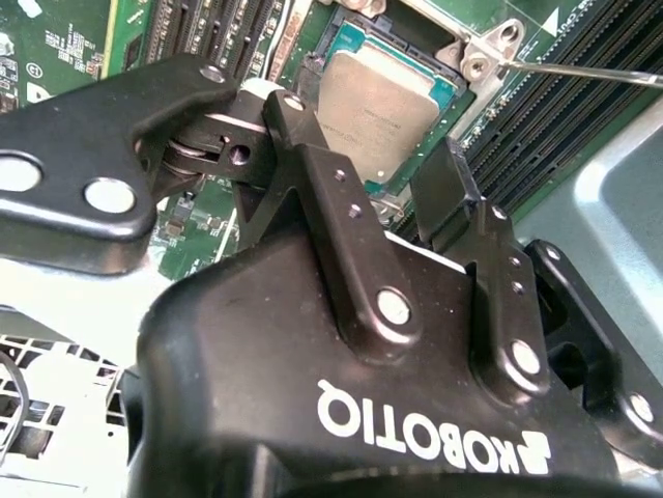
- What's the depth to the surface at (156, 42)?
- Depth: 5.2 inches.
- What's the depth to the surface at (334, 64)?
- Depth: 5.2 inches.
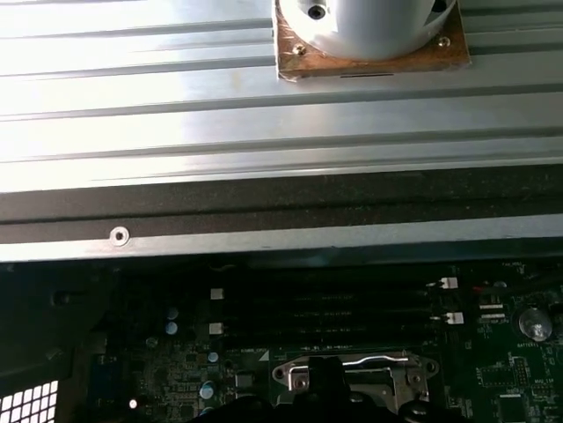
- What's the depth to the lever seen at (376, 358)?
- Depth: 8.4 inches.
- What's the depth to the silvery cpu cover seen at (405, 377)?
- Depth: 8.2 inches.
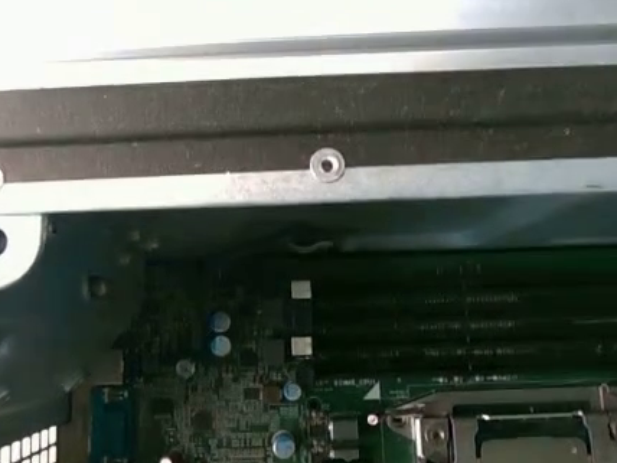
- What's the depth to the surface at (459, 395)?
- Depth: 8.7 inches.
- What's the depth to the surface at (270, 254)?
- Depth: 8.9 inches.
